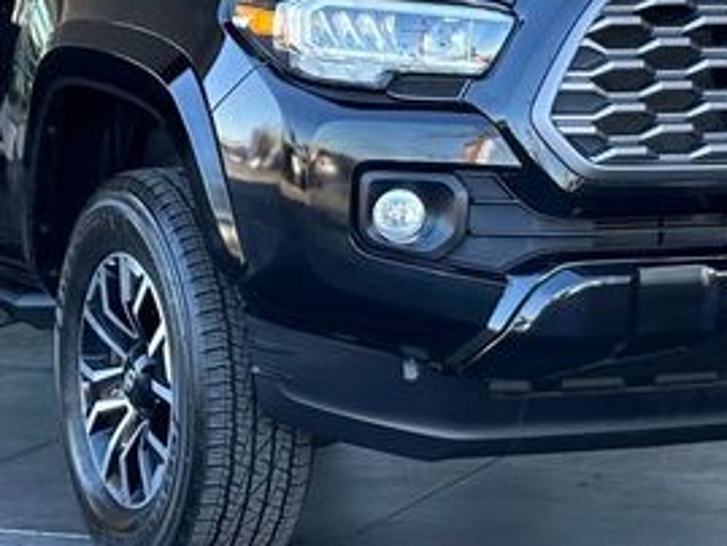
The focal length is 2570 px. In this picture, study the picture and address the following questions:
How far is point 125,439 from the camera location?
18.1 ft

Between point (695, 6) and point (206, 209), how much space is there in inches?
40.0

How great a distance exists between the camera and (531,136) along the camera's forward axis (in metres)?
4.70

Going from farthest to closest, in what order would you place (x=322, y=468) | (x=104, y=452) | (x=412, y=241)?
1. (x=322, y=468)
2. (x=104, y=452)
3. (x=412, y=241)

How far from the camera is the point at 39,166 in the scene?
5.70 m

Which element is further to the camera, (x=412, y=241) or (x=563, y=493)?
(x=563, y=493)

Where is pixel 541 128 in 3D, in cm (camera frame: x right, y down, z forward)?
(33, -26, 470)

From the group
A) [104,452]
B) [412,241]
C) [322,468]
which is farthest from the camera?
[322,468]

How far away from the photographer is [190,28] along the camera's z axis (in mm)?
5029

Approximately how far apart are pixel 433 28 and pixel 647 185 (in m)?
0.49

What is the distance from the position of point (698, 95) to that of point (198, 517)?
1316 millimetres

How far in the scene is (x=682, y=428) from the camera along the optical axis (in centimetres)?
496

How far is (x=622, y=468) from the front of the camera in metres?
6.61

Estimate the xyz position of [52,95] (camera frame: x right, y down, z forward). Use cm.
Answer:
(-68, -38, 558)

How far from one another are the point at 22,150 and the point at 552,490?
1.59 meters

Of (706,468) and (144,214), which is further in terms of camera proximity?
(706,468)

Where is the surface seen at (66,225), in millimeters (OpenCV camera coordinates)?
(-673, -107, 5826)

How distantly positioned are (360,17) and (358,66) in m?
0.09

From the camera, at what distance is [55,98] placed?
5.60 m

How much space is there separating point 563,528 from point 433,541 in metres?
0.33

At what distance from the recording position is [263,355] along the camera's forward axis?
4.96 metres

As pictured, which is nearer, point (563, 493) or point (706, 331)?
point (706, 331)

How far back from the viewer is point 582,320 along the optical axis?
469cm
